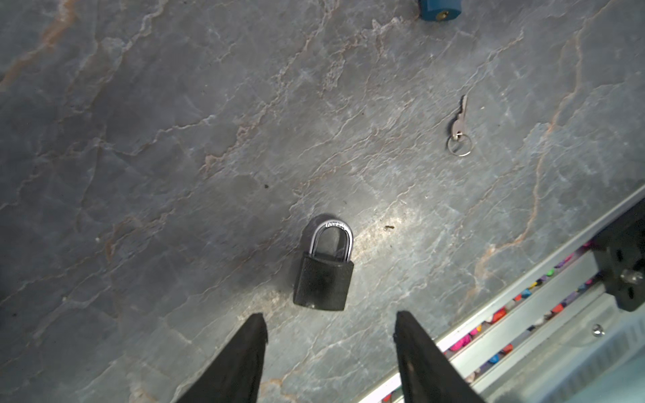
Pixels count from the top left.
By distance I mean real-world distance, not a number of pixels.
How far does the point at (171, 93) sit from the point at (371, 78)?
The distance is about 11.5cm.
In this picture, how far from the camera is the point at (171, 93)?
It's 12.3cm away.
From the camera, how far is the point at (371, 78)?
The depth is 14.3cm.
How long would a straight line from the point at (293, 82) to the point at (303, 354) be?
I get 16.0cm.
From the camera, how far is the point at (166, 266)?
The camera is 12.8cm from the point at (166, 266).
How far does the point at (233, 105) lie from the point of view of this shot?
It's about 12.9cm away.
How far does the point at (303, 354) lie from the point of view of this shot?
Approximately 14.7cm.
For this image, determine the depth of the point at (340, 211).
The camera is 14.5cm from the point at (340, 211).
